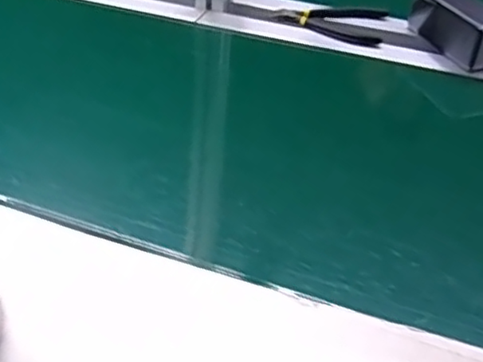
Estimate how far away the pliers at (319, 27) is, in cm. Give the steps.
Edge pixels: (270, 17), (388, 12)
Real size across the line of sight ~ 14.9 cm
Apparent size = sqrt((388 - 270)**2 + (17 - 12)**2) = 118 px
Focal length ~ 630 px
Depth = focal length * real size / apparent size = 630 * 14.9 / 118 = 79.6 cm
